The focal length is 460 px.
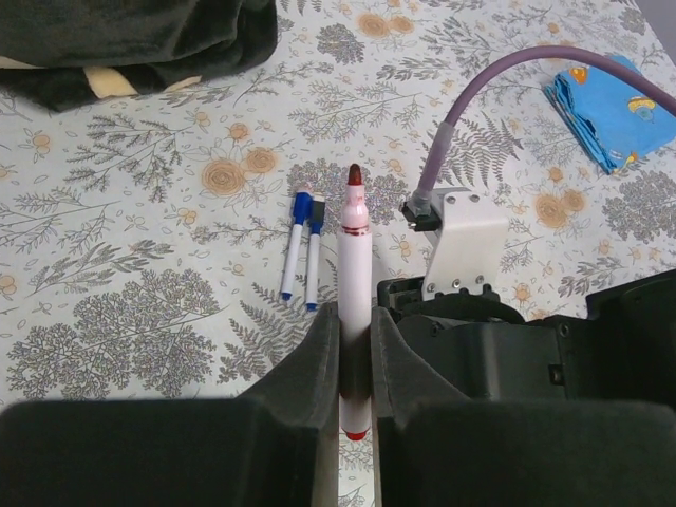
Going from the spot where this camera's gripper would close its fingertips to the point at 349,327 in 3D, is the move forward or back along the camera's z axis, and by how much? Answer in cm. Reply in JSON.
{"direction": "back", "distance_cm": 2.6}

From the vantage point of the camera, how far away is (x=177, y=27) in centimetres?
40.7

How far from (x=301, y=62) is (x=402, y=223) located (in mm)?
218

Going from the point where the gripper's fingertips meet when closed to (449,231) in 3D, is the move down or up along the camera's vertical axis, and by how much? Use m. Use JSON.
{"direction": "up", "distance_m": 0.033}

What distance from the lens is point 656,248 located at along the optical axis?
532 millimetres

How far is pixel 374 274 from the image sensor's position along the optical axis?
17.17 inches

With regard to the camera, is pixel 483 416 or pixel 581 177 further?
pixel 581 177

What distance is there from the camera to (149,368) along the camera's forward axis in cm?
36.4

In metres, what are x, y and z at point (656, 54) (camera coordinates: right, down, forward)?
(0.507, -0.317, 0.687)

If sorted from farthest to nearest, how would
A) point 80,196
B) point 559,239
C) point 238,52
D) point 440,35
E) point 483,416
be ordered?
1. point 440,35
2. point 559,239
3. point 238,52
4. point 80,196
5. point 483,416

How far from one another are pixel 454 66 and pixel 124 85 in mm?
382

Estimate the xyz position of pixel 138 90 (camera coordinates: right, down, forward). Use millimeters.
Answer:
(-188, -155, 443)

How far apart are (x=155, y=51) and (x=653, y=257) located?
587mm

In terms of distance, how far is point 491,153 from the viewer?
1.734 feet

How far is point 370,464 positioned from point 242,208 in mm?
252

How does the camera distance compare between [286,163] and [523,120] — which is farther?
[523,120]

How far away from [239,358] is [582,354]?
27.5 cm

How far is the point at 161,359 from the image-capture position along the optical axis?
14.48 inches

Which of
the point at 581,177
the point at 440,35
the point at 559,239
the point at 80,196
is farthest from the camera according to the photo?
the point at 440,35

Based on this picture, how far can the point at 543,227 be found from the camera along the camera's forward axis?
504 millimetres

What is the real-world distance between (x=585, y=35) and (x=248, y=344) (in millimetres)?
665

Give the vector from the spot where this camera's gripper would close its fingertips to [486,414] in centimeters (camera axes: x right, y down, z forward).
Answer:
(0.4, -0.8, -11.5)

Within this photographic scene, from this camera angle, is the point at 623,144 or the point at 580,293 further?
the point at 623,144

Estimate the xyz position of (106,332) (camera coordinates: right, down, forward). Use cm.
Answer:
(-18.2, 6.2, 36.7)

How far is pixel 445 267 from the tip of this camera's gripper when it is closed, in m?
0.15

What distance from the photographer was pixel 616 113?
0.58 meters

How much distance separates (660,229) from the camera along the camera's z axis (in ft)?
1.79
